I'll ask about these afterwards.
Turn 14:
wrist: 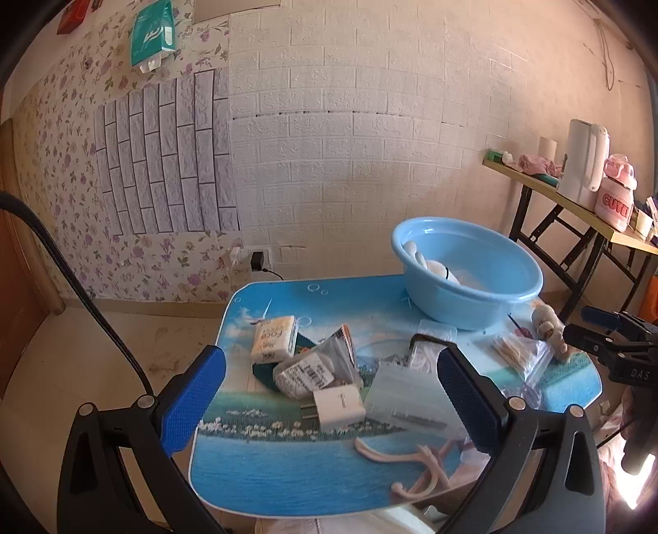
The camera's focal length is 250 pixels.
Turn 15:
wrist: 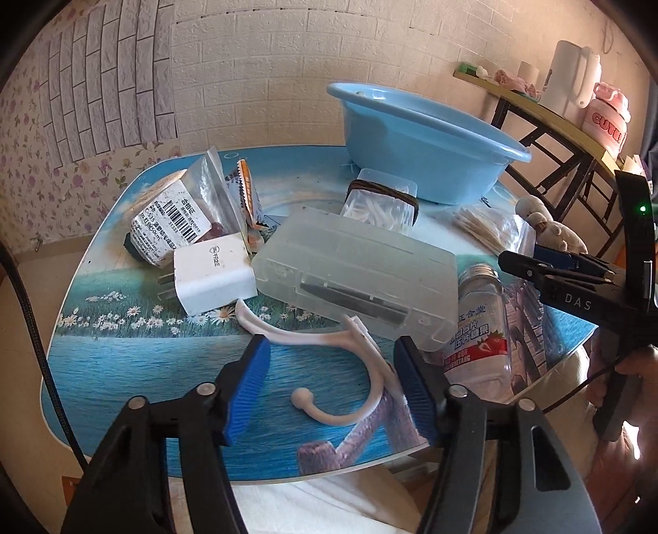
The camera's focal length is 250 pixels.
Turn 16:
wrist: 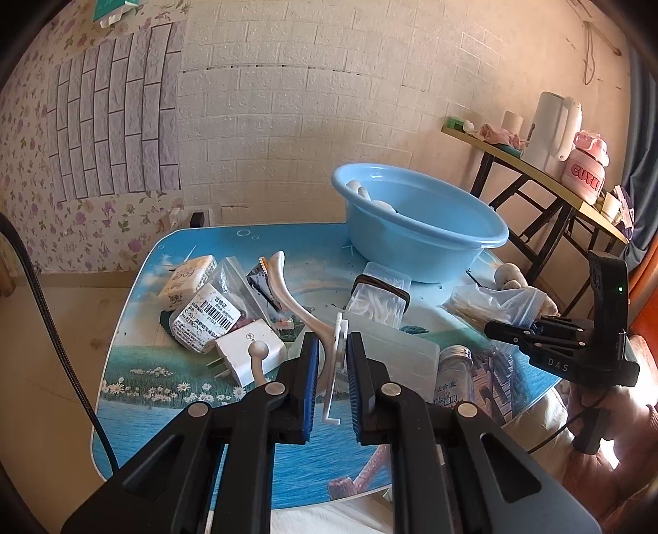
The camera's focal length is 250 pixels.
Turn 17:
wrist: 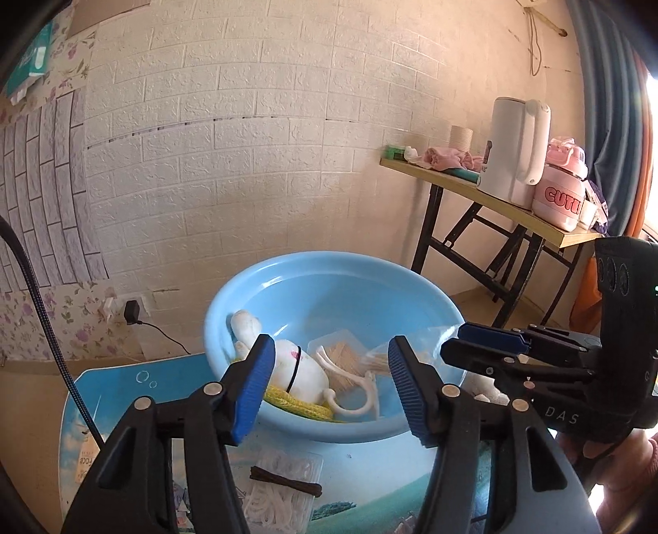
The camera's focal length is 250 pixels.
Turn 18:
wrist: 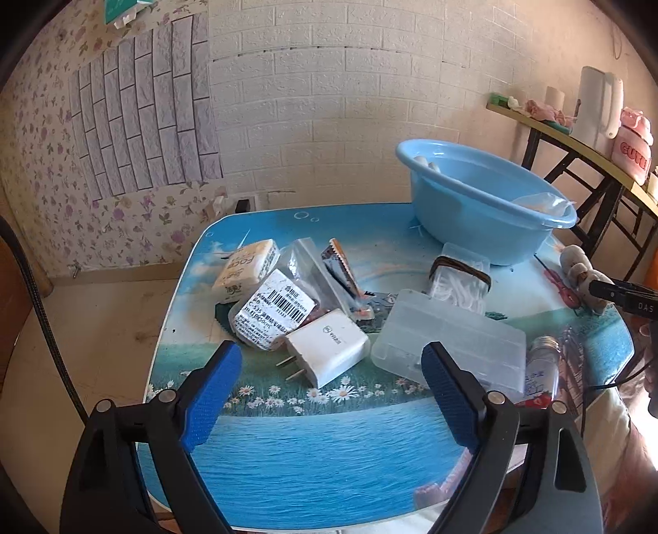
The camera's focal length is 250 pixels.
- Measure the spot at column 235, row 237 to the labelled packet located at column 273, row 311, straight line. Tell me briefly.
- Just about 17.1 cm.
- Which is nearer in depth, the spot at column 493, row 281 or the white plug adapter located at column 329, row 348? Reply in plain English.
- Looks like the white plug adapter located at column 329, row 348.
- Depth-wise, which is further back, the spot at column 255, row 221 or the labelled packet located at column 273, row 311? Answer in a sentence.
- That's the spot at column 255, row 221.
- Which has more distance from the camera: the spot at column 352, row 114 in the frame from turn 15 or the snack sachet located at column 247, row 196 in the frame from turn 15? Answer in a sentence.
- The spot at column 352, row 114 in the frame from turn 15 is further away.
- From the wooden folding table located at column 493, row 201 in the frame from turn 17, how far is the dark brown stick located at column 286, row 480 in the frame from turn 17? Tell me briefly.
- Estimated: 51.9 cm.
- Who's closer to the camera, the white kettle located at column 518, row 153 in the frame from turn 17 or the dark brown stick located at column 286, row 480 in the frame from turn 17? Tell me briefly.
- Looks like the dark brown stick.
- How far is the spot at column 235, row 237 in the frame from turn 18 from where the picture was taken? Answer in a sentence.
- Its depth is about 29.5 cm.
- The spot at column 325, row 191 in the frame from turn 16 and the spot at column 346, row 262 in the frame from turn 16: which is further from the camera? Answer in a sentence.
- It would be the spot at column 325, row 191 in the frame from turn 16.
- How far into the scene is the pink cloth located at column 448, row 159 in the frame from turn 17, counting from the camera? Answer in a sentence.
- It's roughly 56.5 cm from the lens.
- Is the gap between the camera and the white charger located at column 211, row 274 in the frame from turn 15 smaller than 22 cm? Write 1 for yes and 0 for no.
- 1
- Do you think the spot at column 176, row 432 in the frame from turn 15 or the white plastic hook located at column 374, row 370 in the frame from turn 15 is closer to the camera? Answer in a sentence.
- It looks like the spot at column 176, row 432 in the frame from turn 15 is nearer.
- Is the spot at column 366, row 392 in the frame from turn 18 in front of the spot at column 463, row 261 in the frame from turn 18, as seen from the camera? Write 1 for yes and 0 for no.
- 1
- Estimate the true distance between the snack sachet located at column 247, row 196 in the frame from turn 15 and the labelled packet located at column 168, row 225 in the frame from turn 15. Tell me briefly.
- Looks like 5.8 cm.
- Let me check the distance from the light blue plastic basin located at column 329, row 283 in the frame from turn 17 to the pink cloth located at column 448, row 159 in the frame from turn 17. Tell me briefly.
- Looks like 50.1 cm.
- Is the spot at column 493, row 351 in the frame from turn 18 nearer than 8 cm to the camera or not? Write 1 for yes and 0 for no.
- 0
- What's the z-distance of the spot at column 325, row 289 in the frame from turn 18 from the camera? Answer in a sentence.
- I'd estimate 18.0 cm.
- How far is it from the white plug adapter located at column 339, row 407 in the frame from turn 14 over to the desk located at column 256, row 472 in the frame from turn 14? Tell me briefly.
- About 10.5 cm, straight-line.
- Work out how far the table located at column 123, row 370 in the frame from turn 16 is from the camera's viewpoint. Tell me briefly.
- About 15.3 cm.
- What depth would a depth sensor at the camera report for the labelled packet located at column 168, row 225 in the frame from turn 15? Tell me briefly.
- 13.2 cm, roughly.
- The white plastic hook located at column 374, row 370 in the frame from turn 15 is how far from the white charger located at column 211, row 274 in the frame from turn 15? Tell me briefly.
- About 9.6 cm.
